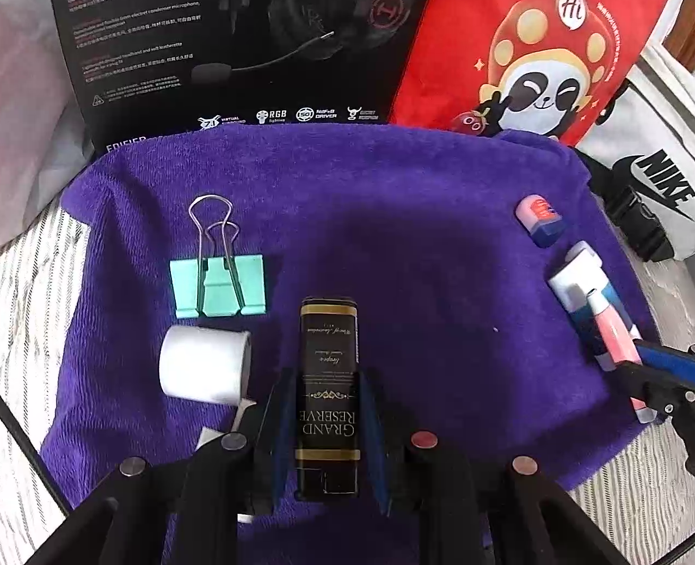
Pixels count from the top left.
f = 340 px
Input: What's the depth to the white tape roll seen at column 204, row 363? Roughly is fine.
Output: Roughly 0.11 m from the viewpoint.
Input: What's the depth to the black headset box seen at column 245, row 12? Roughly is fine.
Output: Roughly 0.13 m from the viewpoint.
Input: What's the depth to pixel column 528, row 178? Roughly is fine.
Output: Roughly 0.22 m from the viewpoint.
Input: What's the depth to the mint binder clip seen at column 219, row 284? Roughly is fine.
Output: Roughly 0.14 m from the viewpoint.
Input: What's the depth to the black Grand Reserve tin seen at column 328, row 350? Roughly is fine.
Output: Roughly 0.12 m from the viewpoint.
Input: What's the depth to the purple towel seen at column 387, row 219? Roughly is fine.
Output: Roughly 0.19 m from the viewpoint.
